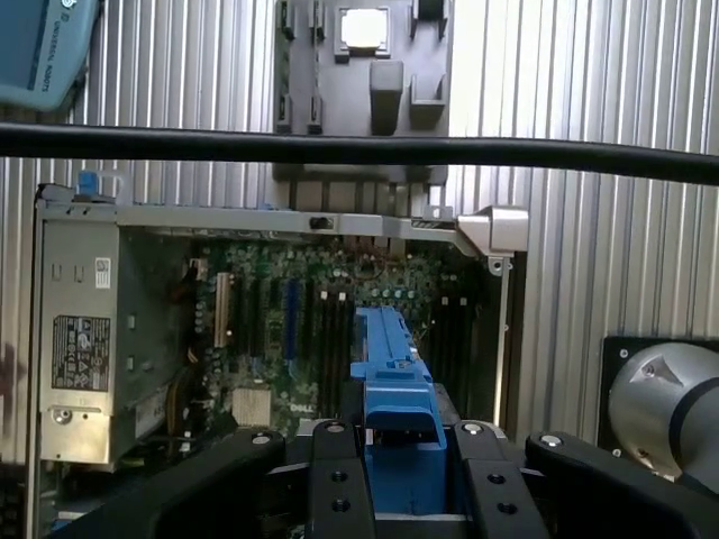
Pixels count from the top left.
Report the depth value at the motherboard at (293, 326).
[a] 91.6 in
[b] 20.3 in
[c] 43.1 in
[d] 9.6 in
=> [b]
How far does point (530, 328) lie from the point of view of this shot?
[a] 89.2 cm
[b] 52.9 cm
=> [b]
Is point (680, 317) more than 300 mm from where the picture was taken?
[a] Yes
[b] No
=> [a]
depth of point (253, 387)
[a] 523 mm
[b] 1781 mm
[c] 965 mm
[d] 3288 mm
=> [a]
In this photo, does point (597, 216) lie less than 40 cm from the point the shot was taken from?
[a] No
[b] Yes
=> [a]
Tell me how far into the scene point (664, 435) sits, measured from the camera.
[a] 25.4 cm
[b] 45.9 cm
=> [b]
